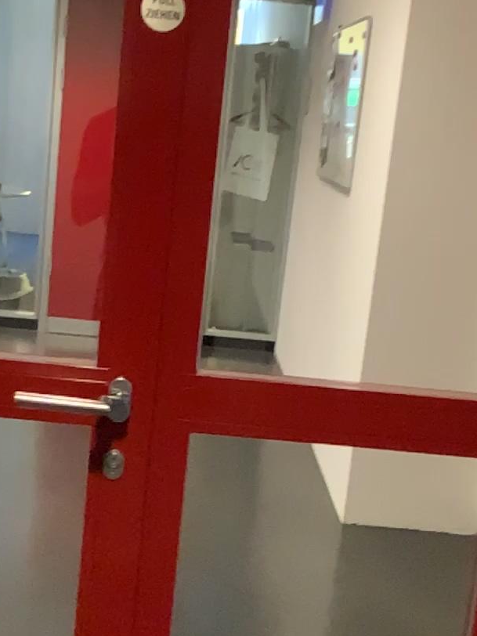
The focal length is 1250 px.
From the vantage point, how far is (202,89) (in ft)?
5.91

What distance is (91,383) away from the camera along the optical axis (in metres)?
1.89

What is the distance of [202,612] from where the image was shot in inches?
148

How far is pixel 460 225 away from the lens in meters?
4.60

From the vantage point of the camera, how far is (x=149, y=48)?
179cm

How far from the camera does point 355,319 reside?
15.3 ft

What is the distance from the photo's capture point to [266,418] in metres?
1.90

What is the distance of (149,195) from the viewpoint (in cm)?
182

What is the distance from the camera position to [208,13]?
1769 millimetres
